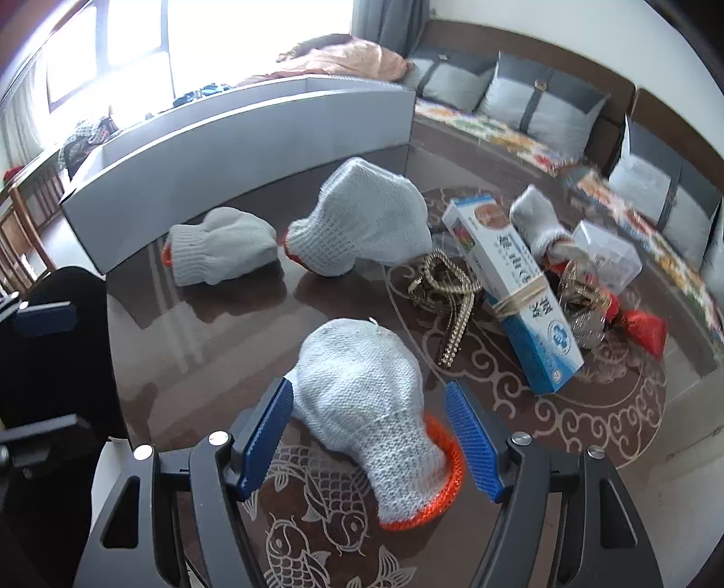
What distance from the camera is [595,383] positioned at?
160mm

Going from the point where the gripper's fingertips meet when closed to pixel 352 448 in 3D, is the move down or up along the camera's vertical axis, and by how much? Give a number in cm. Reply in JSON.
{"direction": "down", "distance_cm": 2.2}

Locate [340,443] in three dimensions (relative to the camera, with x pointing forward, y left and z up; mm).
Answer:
(108, 11, -56)

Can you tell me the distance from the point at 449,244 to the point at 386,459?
0.201m

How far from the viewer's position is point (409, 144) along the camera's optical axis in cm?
40.7

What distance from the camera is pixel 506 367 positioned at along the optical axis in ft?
0.555

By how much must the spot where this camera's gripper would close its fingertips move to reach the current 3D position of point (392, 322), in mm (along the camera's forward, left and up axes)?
(58, -16, 29)

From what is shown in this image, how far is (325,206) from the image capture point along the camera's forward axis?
0.159m

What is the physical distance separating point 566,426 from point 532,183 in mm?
396

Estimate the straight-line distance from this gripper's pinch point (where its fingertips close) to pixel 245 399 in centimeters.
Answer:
7.6

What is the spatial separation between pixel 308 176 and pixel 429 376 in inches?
10.87

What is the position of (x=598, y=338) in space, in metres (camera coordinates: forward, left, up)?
(0.167, -0.188, -0.022)

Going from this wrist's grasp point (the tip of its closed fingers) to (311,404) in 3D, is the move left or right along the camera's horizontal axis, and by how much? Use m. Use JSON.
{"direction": "left", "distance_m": 0.025}

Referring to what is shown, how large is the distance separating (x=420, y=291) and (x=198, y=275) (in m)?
0.165

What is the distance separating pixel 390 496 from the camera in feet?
0.304

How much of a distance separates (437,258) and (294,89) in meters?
0.567

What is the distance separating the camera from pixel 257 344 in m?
0.170

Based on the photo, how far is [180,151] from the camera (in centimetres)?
19.2

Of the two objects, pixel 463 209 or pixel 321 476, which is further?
pixel 463 209

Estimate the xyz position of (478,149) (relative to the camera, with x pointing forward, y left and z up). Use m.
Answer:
(0.436, -0.213, 0.308)

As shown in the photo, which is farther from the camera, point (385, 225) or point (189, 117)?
point (189, 117)

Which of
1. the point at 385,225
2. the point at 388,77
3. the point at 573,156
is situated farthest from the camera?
the point at 388,77

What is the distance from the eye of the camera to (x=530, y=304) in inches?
6.04

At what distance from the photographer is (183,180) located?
215 mm

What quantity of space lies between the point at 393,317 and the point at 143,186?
265 mm

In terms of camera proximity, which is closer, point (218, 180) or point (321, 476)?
point (321, 476)

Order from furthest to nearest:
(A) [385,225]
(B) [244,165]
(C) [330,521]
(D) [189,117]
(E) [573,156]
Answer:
(E) [573,156] → (D) [189,117] → (B) [244,165] → (A) [385,225] → (C) [330,521]
